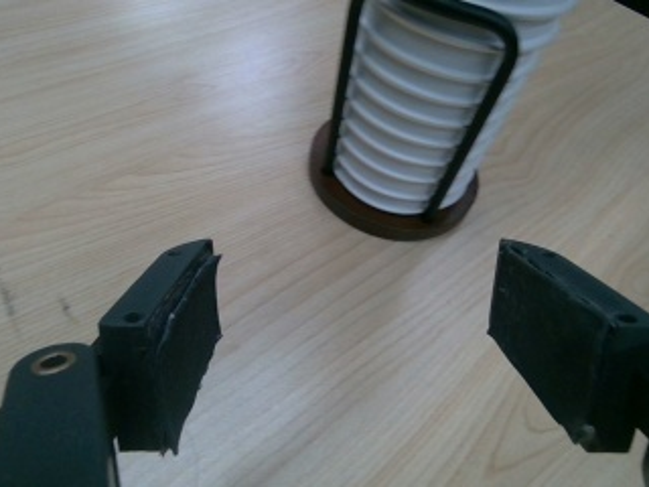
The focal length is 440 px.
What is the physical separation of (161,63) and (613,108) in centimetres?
36.7

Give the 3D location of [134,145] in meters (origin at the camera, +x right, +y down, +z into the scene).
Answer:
(-0.117, -0.061, 0.266)

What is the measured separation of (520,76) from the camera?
192 millimetres

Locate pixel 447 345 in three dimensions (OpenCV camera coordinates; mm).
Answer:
(60, 51, 220)

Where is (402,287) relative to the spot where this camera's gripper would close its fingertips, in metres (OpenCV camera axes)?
(0.036, 0.016, 0.123)

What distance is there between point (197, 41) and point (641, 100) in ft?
1.243

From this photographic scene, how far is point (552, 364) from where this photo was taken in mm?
83

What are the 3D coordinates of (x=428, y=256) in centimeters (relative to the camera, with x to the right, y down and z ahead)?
(5.9, 0.7, 25.1)

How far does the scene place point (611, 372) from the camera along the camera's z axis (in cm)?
7.1

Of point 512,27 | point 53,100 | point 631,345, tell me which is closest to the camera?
point 631,345

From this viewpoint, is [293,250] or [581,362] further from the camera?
[293,250]

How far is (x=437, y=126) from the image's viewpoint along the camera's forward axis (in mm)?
205

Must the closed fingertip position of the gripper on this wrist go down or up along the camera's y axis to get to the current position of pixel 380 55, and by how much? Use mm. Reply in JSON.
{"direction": "up", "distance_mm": 90}

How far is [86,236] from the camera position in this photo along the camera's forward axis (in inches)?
8.79

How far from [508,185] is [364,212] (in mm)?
112

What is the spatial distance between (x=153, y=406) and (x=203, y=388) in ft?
0.419

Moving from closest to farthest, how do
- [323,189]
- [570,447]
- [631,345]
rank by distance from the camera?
[631,345], [570,447], [323,189]

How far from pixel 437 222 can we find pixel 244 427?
0.151 metres

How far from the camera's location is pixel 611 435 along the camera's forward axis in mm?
75

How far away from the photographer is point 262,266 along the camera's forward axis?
9.07 inches

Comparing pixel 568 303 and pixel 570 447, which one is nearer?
pixel 568 303

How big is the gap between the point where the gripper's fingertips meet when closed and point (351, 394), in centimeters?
10.4

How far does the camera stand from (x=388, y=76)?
19.4 centimetres

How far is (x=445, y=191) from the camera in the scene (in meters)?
0.233

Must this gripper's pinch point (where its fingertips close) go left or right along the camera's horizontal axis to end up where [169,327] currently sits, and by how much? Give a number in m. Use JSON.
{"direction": "left", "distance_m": 0.032}

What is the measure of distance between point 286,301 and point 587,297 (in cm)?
15.9
